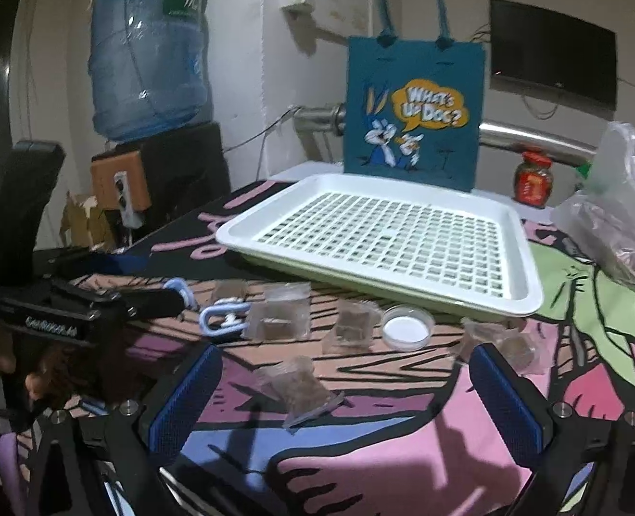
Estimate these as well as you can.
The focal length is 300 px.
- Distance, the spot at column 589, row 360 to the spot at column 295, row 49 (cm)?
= 78.9
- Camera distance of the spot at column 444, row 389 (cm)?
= 16.8
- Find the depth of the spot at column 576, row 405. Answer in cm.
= 12.8
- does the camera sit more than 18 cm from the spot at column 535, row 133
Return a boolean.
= True
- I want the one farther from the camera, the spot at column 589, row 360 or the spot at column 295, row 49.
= spot at column 295, row 49
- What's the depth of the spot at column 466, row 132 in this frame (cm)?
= 43.6
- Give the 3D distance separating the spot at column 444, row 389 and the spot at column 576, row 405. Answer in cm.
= 10.7
